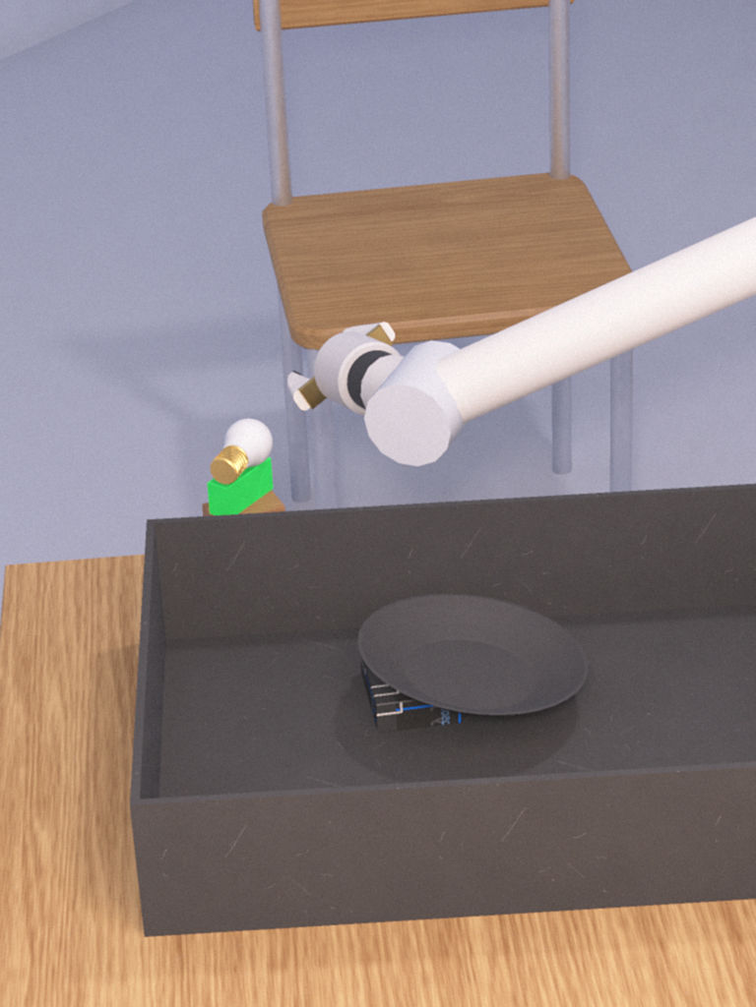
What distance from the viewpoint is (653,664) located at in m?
2.174

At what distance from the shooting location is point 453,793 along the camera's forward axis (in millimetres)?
1847

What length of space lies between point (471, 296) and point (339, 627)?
1.044 meters

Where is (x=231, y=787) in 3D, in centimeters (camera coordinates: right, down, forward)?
(-11.5, 22.4, 204.9)

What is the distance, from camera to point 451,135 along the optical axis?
4.862 m

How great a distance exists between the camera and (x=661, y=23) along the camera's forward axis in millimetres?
5336

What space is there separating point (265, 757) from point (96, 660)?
0.706 ft

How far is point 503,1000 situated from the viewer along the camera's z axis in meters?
1.824

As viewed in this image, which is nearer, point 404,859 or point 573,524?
point 404,859

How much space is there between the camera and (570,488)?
3705 millimetres

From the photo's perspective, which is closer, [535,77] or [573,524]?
[573,524]

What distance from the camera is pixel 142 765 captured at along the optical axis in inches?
74.34

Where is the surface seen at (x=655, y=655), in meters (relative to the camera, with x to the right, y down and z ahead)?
(0.233, 0.128, 2.185)

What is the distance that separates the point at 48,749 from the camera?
210.8 cm

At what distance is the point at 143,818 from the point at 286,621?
41.7 centimetres

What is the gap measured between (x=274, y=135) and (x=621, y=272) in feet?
1.684

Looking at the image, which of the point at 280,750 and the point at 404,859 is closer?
the point at 404,859
